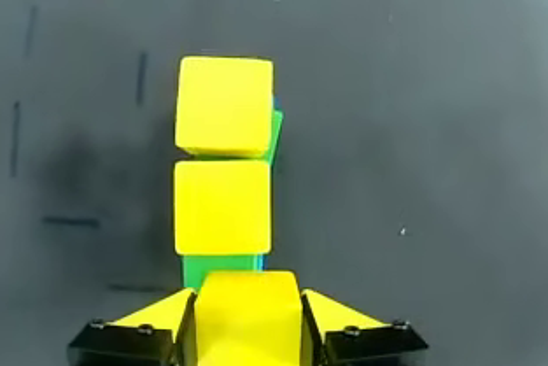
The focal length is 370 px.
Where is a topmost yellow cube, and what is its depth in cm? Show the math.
Position in the image: (223, 112)
Opposite edges: (222, 154), (226, 58)
Apparent span = √((226 − 222)² + (154 − 58)²) = 96 px
Actual span ≈ 3.2 cm
Depth = focal length × actual span / apparent span = 370 × 3.2 / 96 = 12.3 cm
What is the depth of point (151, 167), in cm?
20.3
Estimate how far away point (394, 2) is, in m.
0.222
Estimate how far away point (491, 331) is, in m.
0.201
